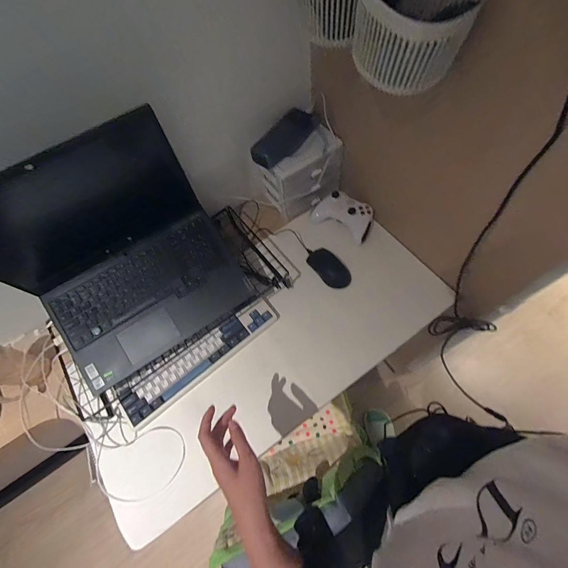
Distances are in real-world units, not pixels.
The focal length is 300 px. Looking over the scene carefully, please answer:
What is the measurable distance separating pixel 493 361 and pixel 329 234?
1.16m

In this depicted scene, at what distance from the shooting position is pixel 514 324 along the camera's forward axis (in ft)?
4.37

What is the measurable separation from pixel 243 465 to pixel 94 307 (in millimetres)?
440

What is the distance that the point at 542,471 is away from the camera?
0.23 m

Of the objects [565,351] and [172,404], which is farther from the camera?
[565,351]

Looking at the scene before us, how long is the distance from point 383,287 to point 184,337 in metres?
0.45

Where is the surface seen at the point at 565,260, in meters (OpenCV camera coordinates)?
(0.451, -0.038, 0.474)

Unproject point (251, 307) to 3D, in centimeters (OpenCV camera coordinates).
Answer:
(-7.3, 5.3, 66.4)

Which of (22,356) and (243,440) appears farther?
(22,356)

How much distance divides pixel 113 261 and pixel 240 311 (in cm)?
27.7

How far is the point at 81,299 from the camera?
0.59 metres

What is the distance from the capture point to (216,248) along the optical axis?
620 mm

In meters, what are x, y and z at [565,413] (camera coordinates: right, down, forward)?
(1.167, 0.536, 1.229)

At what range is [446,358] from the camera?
1.40 metres

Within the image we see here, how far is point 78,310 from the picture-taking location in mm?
582

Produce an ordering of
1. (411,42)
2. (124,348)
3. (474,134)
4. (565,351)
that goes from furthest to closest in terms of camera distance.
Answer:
(565,351)
(124,348)
(474,134)
(411,42)

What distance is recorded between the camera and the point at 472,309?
0.63 meters

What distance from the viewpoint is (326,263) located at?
693mm

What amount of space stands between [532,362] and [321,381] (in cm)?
121.2

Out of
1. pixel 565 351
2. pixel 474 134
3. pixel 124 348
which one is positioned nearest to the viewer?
pixel 474 134

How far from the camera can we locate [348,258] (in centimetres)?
71.8

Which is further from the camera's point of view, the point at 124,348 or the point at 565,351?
the point at 565,351

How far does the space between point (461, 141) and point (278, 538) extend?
611 mm
